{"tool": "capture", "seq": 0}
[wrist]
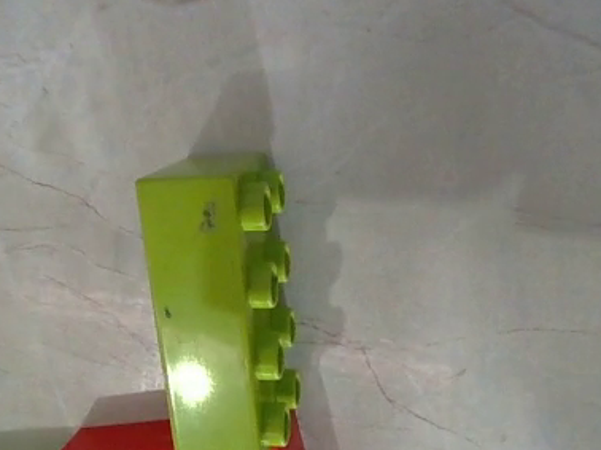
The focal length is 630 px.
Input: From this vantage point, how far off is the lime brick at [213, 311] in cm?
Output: 12.0 cm.
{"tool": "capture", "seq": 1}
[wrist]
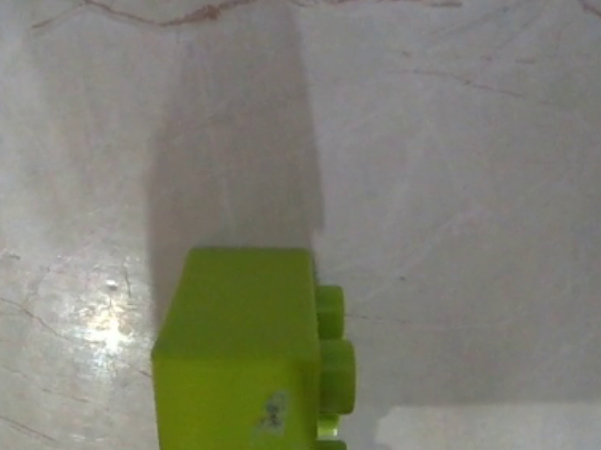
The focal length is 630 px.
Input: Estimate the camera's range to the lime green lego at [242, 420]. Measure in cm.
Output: 6.8 cm.
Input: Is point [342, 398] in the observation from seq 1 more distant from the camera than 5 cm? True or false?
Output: True.
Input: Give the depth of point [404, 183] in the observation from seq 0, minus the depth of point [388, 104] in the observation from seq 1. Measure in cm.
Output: 5.0 cm.
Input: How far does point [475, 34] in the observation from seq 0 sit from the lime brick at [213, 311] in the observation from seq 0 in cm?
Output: 7.7 cm.
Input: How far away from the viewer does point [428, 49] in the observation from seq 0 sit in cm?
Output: 13.3 cm.
